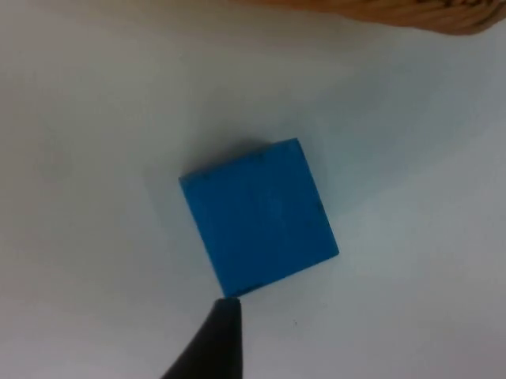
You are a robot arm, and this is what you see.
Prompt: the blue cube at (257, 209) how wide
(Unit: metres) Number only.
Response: 0.048

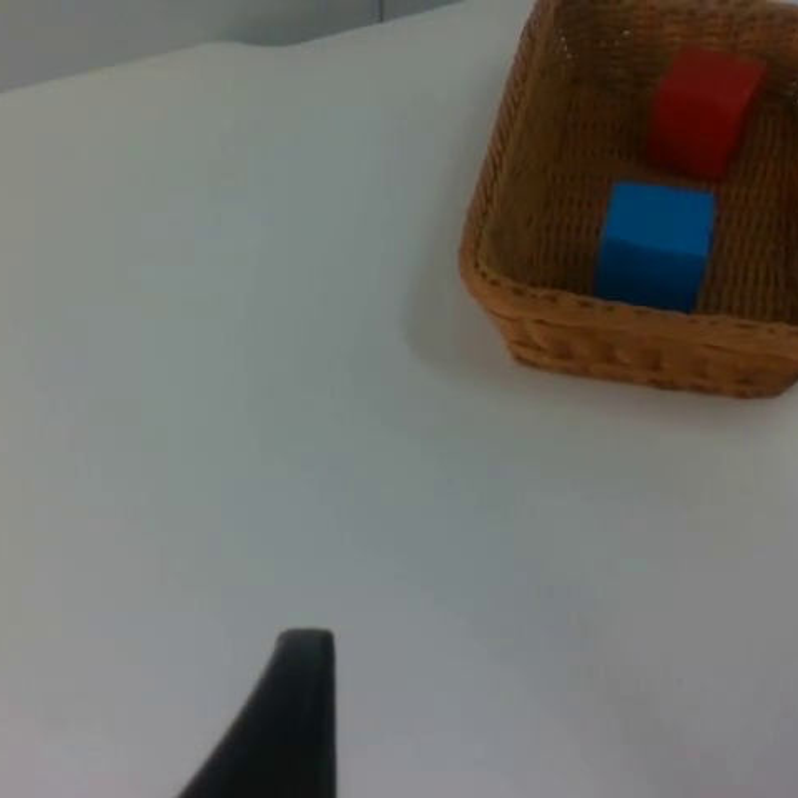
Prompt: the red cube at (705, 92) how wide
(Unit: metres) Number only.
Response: 0.050

